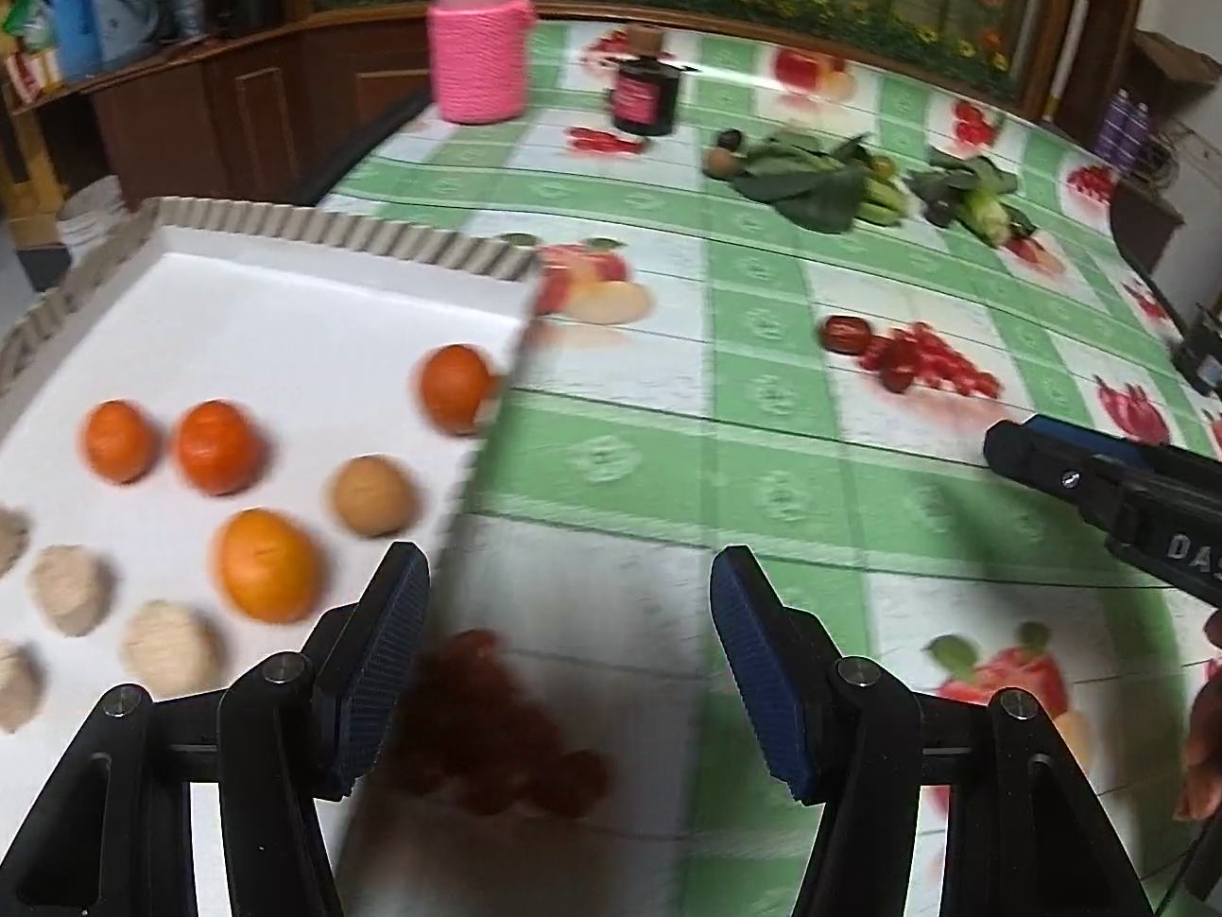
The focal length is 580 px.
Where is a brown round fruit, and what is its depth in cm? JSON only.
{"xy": [372, 496], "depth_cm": 16.8}
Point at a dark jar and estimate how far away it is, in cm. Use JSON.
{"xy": [646, 95], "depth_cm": 40.8}
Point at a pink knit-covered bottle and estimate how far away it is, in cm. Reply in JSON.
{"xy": [478, 38], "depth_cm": 37.6}
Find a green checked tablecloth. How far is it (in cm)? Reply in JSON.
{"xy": [613, 463], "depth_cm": 21.3}
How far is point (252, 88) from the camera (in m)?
1.071
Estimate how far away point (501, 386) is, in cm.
19.0
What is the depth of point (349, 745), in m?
0.067
